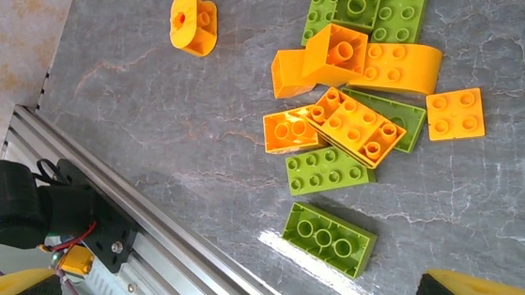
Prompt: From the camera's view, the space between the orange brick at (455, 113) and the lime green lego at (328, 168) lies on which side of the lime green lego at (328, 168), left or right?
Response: right

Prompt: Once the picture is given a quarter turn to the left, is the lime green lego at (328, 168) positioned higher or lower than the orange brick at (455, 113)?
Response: lower

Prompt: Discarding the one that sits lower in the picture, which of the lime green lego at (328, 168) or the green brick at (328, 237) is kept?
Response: the lime green lego

